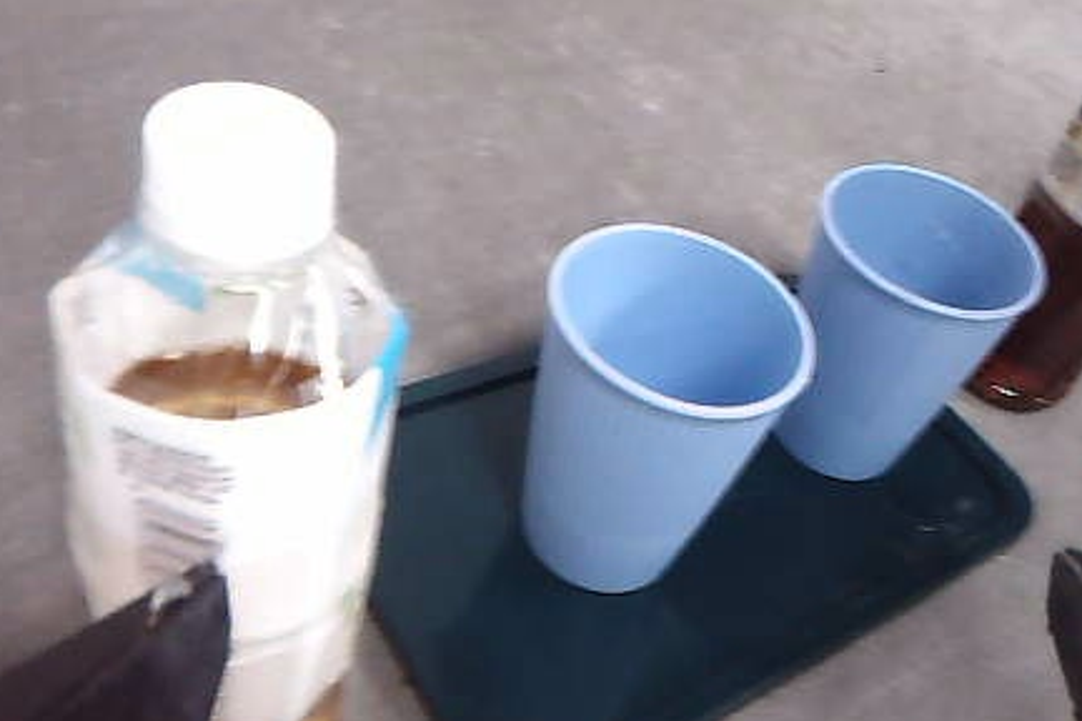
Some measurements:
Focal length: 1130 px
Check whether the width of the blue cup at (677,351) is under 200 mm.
Yes.
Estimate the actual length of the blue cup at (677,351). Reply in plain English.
I make the blue cup at (677,351) about 120 mm.
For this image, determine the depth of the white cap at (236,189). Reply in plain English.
185 mm.
